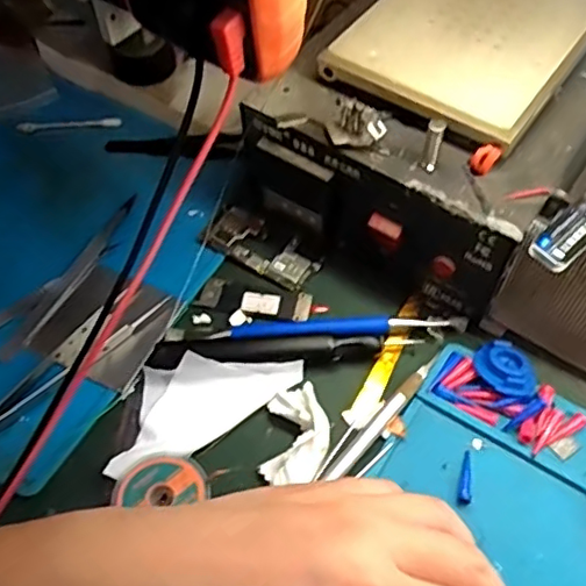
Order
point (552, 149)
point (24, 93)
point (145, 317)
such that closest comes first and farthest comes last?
point (552, 149)
point (145, 317)
point (24, 93)

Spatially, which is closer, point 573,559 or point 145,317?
point 573,559

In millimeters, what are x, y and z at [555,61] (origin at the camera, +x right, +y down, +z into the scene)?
(137, -121, 346)

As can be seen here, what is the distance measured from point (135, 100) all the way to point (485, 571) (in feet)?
1.26

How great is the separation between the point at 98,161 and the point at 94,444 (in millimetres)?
206

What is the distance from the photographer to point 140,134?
472mm

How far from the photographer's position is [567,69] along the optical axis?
0.35 meters

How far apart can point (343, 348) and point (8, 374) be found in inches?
7.34

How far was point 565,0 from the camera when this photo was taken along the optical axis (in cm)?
37.0

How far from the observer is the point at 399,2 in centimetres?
37.7

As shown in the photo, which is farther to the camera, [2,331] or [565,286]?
[2,331]

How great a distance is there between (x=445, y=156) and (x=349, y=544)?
0.20m

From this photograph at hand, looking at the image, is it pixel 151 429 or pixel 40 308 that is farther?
pixel 40 308

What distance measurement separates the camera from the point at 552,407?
13.21 inches

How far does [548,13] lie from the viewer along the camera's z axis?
366 mm

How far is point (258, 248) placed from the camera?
1.348ft

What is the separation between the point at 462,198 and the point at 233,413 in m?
0.16

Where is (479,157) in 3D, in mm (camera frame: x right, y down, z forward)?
(92, -67, 324)

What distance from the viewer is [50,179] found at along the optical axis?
454 millimetres

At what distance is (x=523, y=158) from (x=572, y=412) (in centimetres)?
13.3

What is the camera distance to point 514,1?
0.37 m

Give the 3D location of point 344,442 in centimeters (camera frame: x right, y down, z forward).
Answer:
(2.7, 7.7, 33.0)

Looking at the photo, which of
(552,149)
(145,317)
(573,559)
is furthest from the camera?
(145,317)
